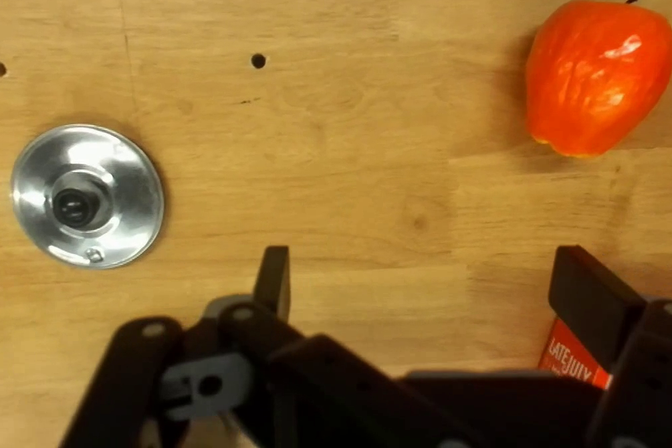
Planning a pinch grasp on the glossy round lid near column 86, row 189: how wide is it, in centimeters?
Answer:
9.0
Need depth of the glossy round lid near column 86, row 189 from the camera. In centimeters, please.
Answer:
29.7
